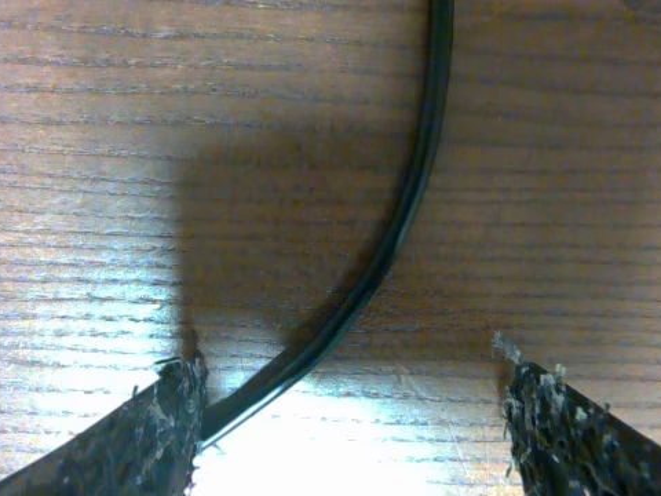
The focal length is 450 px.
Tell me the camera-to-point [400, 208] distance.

3.6 inches.

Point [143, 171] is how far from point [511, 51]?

3.0 inches.

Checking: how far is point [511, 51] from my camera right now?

3.4 inches.

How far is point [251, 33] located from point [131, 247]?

1.9 inches.

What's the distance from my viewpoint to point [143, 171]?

3.6 inches.

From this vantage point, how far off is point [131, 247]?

3.7 inches.

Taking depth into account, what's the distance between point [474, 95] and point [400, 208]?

1.1 inches.

